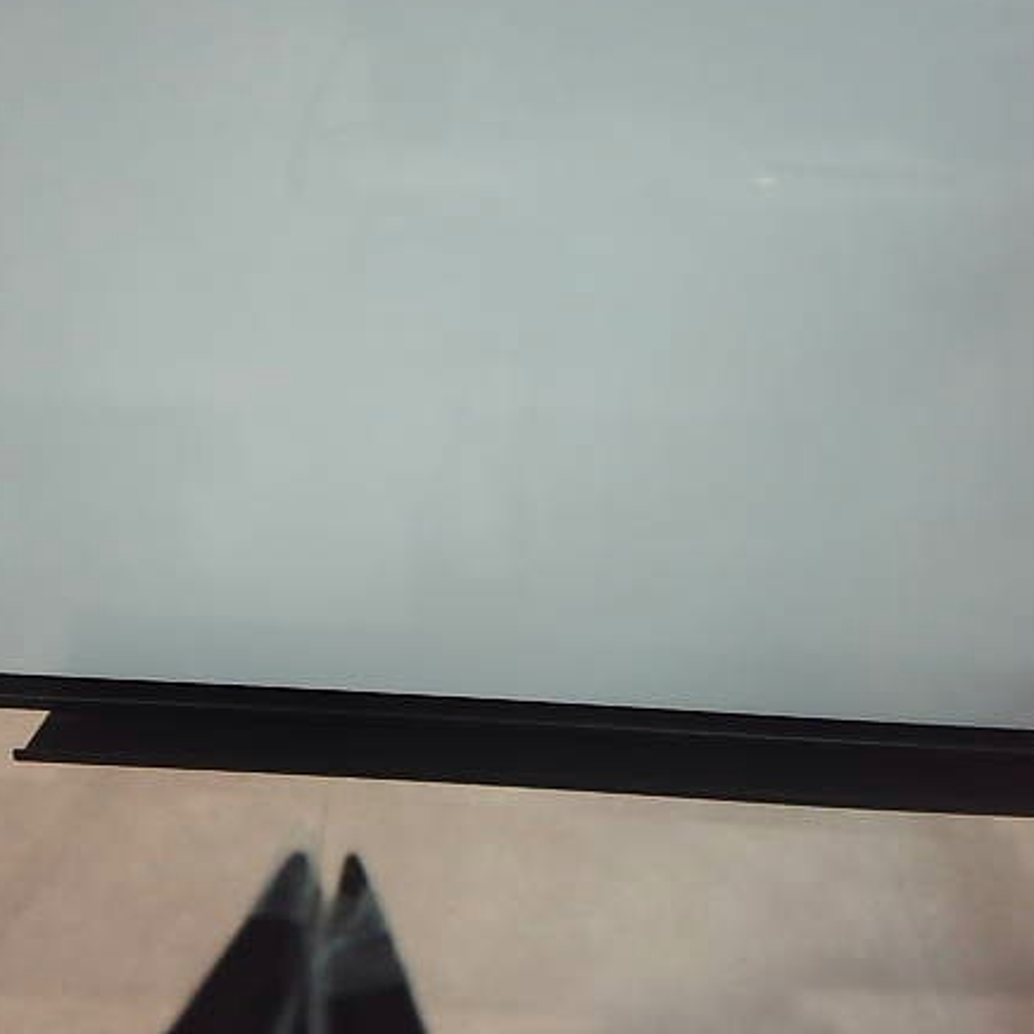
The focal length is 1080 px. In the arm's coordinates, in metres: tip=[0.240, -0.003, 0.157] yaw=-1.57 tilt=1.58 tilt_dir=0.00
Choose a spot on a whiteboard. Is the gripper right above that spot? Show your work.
Whiteboard: pixel (407, 276)
Where the gripper would land: below the picture
Gap right in the picture ≈ -0.003 m
Gap up in the picture ≈ 0.439 m
Picture right, in the arm's axes = (cos(yaw), sin(yaw)) = (cos(-1.57), sin(-1.57)) = (0.001, -1.000)
Picture up, in the arm's axes = (-sin(yaw), cos(yaw)) = (1.000, 0.001)
Move = gap right * picture right + gap up * picture up = -0.003 * (0.001, -1.000) + 0.439 * (1.000, 0.001) = (0.439, 0.003) m
New position = tip + move = (0.240, -0.003) + (0.439, 0.003) = (0.679, 0.000) m
Length of the move = sqrt(0.439^2 + 0.003^2) = 0.439 m
Lined up (within 0.02 m)? 0.439 >= 0.02, so no
